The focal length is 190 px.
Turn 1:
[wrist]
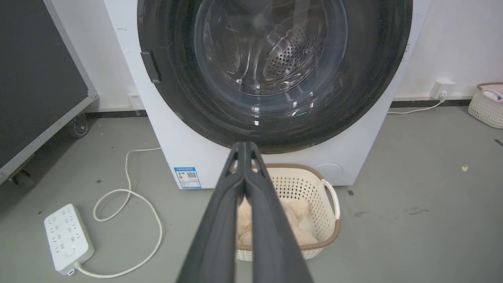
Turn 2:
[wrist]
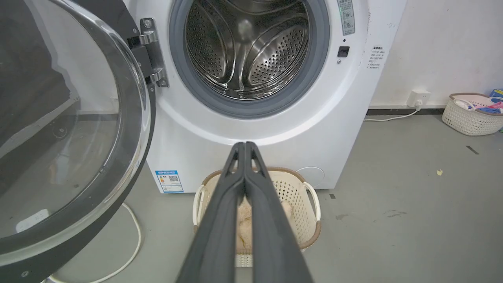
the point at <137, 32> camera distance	13 inches
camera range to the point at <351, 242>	22 inches
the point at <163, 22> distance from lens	15 inches
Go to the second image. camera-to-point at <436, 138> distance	37 inches
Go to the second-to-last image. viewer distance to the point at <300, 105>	18 inches
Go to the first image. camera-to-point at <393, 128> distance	36 inches
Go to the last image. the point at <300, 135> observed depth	20 inches
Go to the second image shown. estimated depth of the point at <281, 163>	23 inches
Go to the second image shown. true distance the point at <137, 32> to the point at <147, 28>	2 inches
